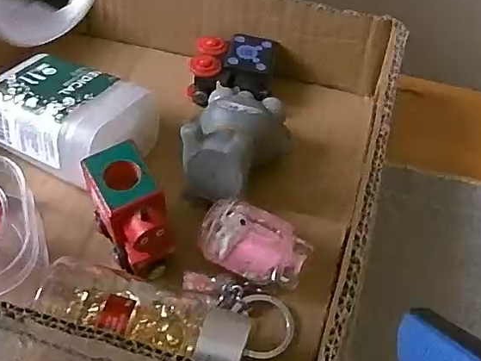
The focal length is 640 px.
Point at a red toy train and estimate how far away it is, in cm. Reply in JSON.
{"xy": [132, 212], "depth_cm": 28.8}
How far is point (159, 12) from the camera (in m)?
0.417
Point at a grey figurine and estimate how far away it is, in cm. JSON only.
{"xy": [235, 143], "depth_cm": 31.4}
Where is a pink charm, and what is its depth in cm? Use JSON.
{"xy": [256, 238], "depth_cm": 29.2}
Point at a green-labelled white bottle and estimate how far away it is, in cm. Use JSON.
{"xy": [63, 108], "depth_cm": 32.5}
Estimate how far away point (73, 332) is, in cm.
22.7
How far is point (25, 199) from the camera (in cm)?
29.9
